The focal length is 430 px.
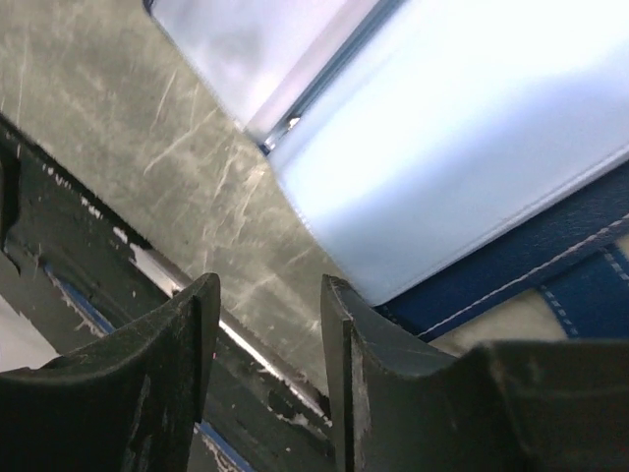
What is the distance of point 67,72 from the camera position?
0.197 meters

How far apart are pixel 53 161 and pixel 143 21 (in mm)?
106

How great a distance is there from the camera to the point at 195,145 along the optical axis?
169 mm

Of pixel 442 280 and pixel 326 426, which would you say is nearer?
pixel 442 280

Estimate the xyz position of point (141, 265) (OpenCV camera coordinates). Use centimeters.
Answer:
(-8.6, 1.4, 20.5)

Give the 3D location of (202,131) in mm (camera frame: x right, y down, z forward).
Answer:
(-44, -41, 164)

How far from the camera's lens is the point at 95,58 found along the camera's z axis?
185mm

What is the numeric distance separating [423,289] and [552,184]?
0.046 meters

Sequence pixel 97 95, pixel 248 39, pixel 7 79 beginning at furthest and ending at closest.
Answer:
pixel 7 79 > pixel 97 95 > pixel 248 39

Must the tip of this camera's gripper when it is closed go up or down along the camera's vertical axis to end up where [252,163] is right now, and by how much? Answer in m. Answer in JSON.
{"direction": "up", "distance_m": 0.045}

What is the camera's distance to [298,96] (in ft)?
0.421

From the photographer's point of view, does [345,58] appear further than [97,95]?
No

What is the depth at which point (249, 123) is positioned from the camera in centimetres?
14.0

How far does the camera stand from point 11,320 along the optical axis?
0.953 feet

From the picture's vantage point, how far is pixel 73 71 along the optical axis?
0.639ft

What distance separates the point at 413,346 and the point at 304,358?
90 millimetres

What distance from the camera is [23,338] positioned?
287mm

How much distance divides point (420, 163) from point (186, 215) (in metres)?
0.108

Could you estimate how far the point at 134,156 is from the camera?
0.619 ft

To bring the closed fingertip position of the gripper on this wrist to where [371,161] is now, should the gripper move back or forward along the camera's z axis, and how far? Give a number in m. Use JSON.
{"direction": "back", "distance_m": 0.028}

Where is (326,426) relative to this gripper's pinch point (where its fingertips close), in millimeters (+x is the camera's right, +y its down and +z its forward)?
(20, 58, 22)

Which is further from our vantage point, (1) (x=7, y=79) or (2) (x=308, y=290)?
(1) (x=7, y=79)

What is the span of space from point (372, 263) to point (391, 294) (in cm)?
1.1

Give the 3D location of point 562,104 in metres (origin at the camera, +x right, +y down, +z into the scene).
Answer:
(0.053, -0.028, 0.094)

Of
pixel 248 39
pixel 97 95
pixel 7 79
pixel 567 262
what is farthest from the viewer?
pixel 7 79

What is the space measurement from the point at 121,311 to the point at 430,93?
0.190 metres

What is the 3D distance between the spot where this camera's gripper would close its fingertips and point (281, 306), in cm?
2.1
